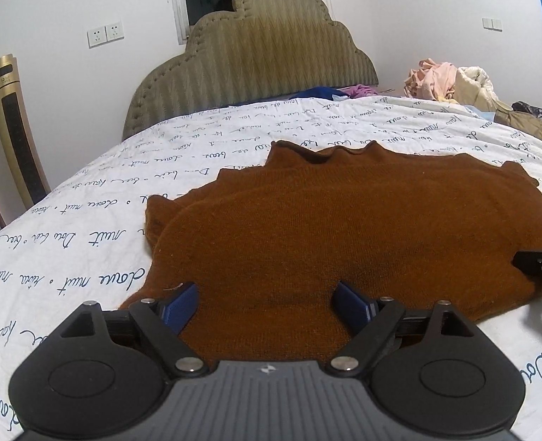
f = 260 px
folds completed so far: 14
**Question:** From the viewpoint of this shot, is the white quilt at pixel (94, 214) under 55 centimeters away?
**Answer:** yes

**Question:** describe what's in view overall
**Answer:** A bedroom with a large brown cloth spread across a white patterned bed, and black gripper parts along the bottom edge. An upholstered headboard stands against a pale wall at the back. A few more bits of fabric lie towards the far right.

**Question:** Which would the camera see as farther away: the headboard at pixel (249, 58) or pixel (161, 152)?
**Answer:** headboard at pixel (249, 58)

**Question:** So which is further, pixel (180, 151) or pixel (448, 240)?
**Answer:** pixel (180, 151)

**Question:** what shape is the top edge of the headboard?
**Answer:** It's curved and stepped, rising in scalloped shoulders to a raised middle section.

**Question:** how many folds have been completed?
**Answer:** 14 folds have been completed.

